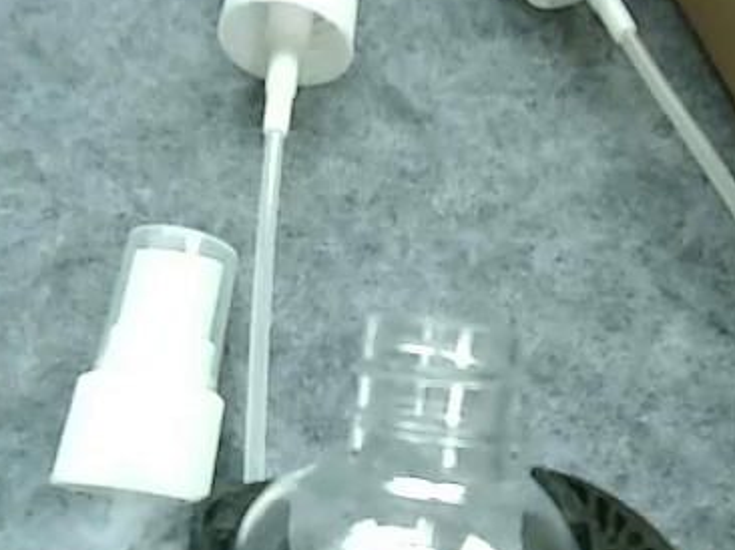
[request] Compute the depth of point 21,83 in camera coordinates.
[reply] 6.7 inches
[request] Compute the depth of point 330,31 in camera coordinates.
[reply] 6.1 inches
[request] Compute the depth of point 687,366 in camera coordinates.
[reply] 5.9 inches
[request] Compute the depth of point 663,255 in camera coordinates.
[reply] 6.2 inches
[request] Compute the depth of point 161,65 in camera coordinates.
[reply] 6.8 inches
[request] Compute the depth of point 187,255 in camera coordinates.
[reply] 5.7 inches
